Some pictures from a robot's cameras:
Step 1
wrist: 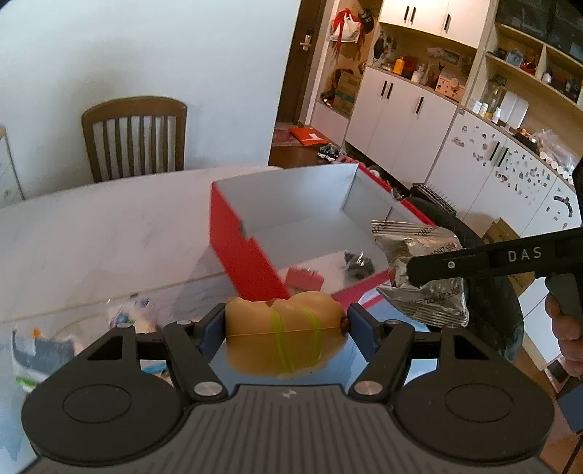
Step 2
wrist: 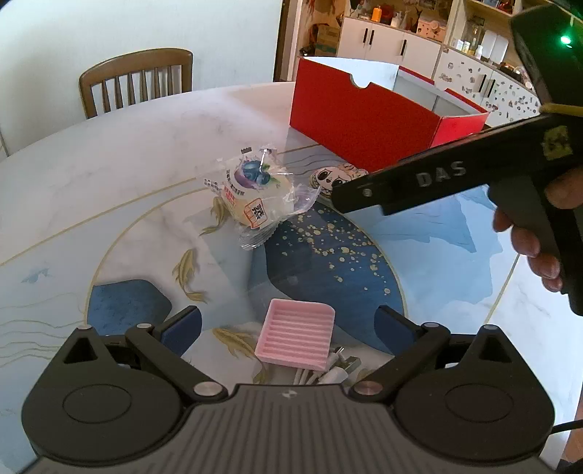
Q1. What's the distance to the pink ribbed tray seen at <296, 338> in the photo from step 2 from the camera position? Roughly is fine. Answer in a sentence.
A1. Seen from the camera, the pink ribbed tray seen at <296, 338> in the photo from step 2 lies at a depth of 162 mm.

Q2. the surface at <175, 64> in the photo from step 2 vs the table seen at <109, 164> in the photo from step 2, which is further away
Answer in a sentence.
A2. Ranking the surface at <175, 64> in the photo from step 2 and the table seen at <109, 164> in the photo from step 2 by depth, the farther comes out as the surface at <175, 64> in the photo from step 2.

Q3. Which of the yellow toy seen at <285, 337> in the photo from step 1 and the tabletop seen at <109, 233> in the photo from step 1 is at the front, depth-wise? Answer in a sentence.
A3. Looking at the yellow toy seen at <285, 337> in the photo from step 1 and the tabletop seen at <109, 233> in the photo from step 1, what sits nearer the lens is the yellow toy.

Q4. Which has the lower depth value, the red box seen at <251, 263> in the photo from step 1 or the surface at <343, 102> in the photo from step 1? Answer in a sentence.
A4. Of the red box seen at <251, 263> in the photo from step 1 and the surface at <343, 102> in the photo from step 1, the camera is closer to the red box seen at <251, 263> in the photo from step 1.

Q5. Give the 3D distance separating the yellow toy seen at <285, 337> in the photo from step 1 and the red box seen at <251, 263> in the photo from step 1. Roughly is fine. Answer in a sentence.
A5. The distance from the yellow toy seen at <285, 337> in the photo from step 1 to the red box seen at <251, 263> in the photo from step 1 is 178 mm.

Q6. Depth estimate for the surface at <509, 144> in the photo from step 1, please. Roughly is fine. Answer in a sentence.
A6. From the lens, the surface at <509, 144> in the photo from step 1 is about 1197 mm away.

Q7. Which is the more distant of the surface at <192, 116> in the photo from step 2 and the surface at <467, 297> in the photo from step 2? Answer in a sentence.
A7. Between the surface at <192, 116> in the photo from step 2 and the surface at <467, 297> in the photo from step 2, the more distant from the lens is the surface at <192, 116> in the photo from step 2.

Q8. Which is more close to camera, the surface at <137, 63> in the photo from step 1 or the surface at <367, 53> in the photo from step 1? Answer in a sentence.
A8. For the surface at <137, 63> in the photo from step 1 versus the surface at <367, 53> in the photo from step 1, closer to the camera is the surface at <137, 63> in the photo from step 1.

